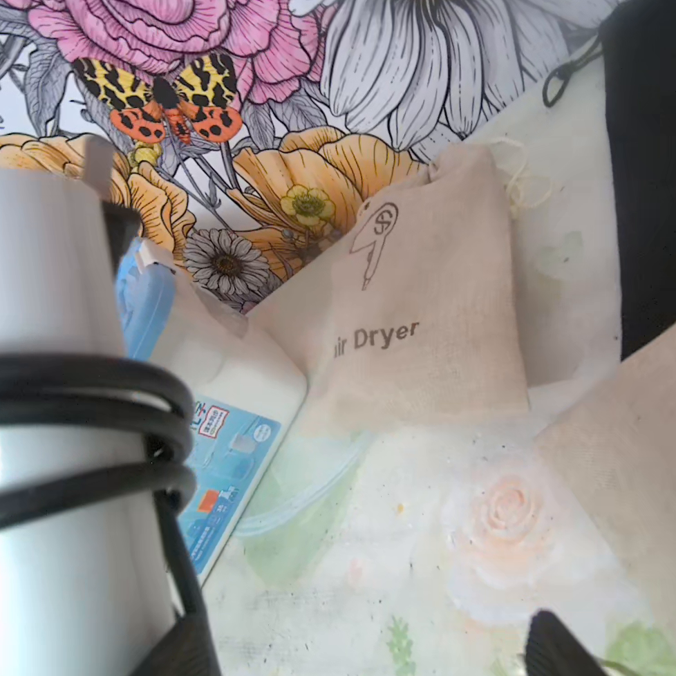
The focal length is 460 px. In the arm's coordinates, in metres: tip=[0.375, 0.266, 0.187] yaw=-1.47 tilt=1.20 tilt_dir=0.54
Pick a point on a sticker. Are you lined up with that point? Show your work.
Sticker: at (231, 433)
Going straight down, the gripper lands at: (671, 656)
Error right in the picture ≈ -0.301 m
Error up in the picture ≈ 0.170 m
Picture right, in the arm's axes = (cos(yaw), sin(yaw)) = (cos(-1.47), sin(-1.47)) = (0.101, -0.995)
Picture up, in the arm's axes = (-sin(yaw), cos(yaw)) = (0.995, 0.101)
Move = error right × picture right + error up × picture up = -0.301 × (0.101, -0.995) + 0.170 × (0.995, 0.101) = (0.139, 0.317) m
Goal = tip + move = (0.375, 0.266) + (0.139, 0.317) = (0.514, 0.583) m
Distance to move = √(0.139² + 0.317²) = 0.346 m
Lined up (within 0.02 m)? 0.346 ≥ 0.02, so no
